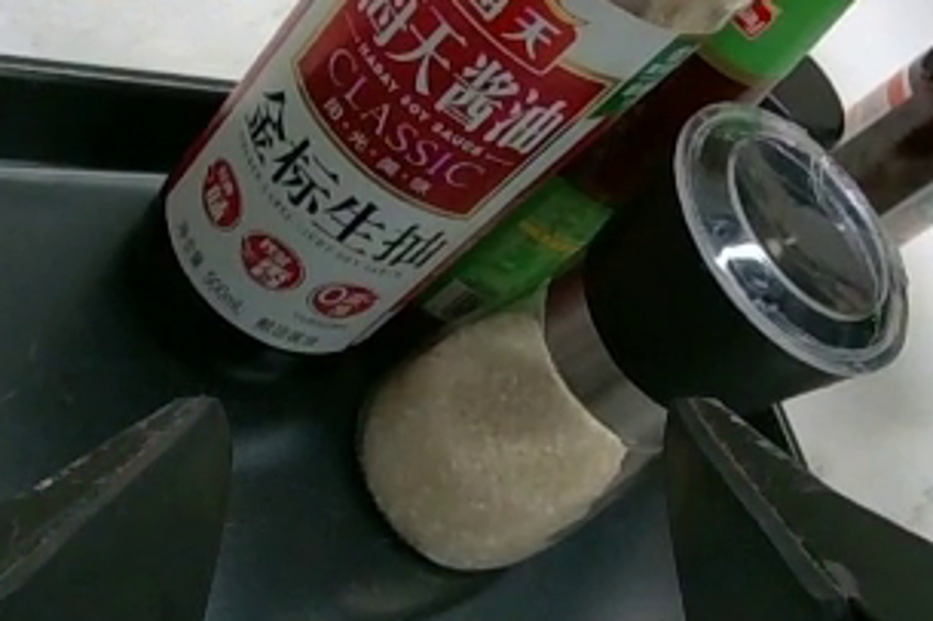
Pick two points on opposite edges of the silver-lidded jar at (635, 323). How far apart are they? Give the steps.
Real size ≈ 13.4 cm
Edge pixels: (365, 468), (864, 201)
Size in the image = √((864 − 365)² + (468 − 201)²) = 566 px
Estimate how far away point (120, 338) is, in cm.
28.9
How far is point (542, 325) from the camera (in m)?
0.259
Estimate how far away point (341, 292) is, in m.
0.263
